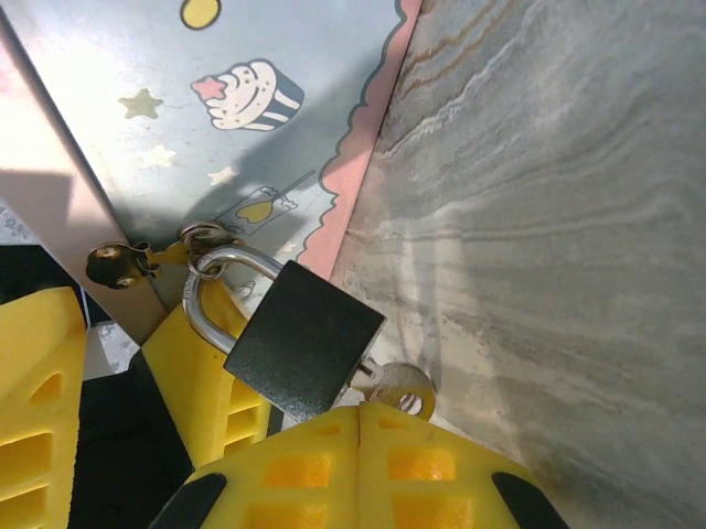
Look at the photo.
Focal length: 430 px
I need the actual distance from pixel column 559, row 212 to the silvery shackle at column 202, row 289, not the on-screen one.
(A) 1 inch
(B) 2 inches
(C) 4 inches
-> C
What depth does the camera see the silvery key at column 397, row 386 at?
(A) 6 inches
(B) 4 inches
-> B
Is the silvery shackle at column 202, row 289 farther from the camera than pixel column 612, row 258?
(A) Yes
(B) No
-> A
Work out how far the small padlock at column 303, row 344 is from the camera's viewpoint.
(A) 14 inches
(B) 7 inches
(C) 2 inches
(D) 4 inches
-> D
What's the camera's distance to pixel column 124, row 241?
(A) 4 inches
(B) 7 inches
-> A
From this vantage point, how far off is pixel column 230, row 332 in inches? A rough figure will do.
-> 4 inches
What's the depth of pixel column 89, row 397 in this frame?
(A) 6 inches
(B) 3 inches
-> A
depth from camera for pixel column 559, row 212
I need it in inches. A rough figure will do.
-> 2 inches
